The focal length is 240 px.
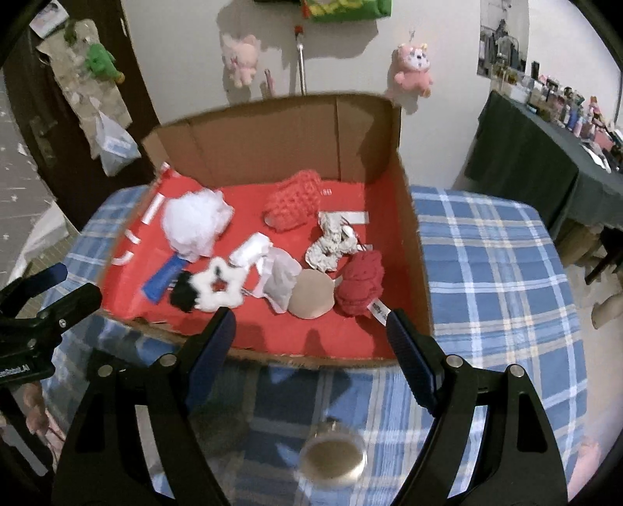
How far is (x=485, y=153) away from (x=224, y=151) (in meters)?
1.20

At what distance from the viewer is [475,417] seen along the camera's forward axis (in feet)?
0.46

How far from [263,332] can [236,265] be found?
0.08 meters

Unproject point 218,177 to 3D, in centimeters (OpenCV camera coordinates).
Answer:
(-15.2, -11.8, 36.9)

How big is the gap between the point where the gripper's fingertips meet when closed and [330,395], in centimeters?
10.8

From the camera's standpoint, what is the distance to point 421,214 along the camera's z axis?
30.0 centimetres

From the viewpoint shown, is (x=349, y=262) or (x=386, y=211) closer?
(x=349, y=262)

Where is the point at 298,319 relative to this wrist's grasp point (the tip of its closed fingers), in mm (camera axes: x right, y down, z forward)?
(-12, 34, 99)

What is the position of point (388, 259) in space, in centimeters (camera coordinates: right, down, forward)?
(8.4, 1.1, 24.6)

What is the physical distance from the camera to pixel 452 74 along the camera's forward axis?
2.404 ft

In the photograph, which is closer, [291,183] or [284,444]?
[284,444]

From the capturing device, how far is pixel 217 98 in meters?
1.03

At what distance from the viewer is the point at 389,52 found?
0.74 meters

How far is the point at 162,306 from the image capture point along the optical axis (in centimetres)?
25.2

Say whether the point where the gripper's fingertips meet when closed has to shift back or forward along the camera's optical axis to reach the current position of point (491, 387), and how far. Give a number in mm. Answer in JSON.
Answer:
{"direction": "back", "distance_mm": 74}

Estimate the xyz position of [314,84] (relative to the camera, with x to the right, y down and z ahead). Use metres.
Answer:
(0.024, -0.764, 0.934)

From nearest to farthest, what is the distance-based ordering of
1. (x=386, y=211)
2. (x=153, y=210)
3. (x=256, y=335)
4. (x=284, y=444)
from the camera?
(x=284, y=444) < (x=256, y=335) < (x=386, y=211) < (x=153, y=210)

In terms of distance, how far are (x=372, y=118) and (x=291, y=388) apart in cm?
31.3

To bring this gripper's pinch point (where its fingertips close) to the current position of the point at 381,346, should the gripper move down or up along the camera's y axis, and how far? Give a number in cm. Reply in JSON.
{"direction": "down", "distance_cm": 5.4}

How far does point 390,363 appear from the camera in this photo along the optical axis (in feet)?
0.52

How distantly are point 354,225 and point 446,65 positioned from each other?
1053 millimetres

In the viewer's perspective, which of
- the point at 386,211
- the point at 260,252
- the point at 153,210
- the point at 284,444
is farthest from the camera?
the point at 153,210

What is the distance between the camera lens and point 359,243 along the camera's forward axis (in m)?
0.28

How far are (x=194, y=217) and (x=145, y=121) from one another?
1340 millimetres

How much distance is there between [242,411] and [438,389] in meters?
0.19

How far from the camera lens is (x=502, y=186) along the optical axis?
2.564 feet

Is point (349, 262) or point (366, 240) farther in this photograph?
point (366, 240)
